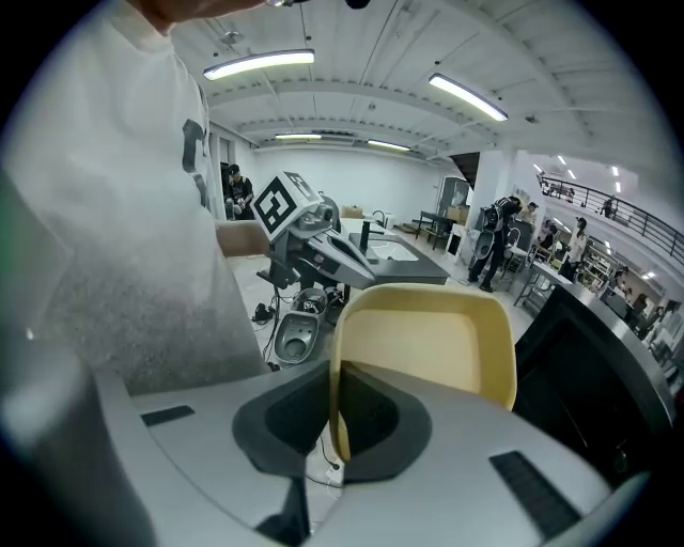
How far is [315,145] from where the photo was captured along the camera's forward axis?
375.7 centimetres

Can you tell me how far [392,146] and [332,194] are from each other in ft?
7.377

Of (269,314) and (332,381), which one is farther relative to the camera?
(269,314)

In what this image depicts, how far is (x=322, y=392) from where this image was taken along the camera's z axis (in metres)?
0.089

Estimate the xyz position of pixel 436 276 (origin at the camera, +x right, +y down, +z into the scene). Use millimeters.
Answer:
(545, -18, 830)

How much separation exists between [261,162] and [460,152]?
5582mm

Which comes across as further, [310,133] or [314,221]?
[310,133]

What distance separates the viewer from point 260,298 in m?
1.765

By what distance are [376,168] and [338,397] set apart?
552.3 cm

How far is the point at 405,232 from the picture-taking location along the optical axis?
16.184ft

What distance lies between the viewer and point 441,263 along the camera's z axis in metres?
3.073

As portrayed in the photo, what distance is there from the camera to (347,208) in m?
4.649

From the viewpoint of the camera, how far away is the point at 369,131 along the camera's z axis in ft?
9.833

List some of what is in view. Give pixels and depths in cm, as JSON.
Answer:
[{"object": "container", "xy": [428, 347], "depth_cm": 13.9}]

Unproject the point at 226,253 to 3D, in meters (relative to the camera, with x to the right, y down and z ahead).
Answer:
(-0.211, -0.048, 0.263)

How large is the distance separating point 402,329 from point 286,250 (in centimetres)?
16.4

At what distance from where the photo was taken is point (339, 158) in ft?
13.539

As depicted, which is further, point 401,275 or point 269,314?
point 269,314
